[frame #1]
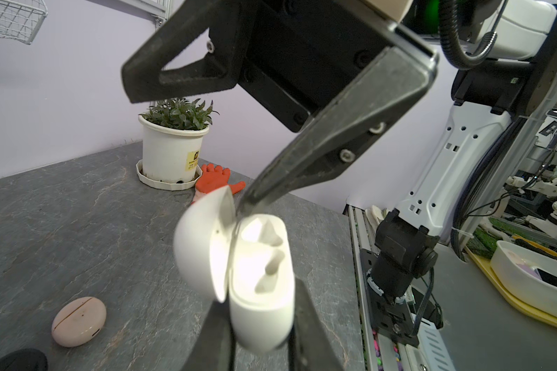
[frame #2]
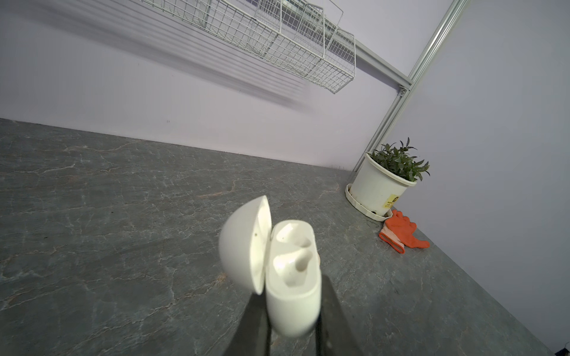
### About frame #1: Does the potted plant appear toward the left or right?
left

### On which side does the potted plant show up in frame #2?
right

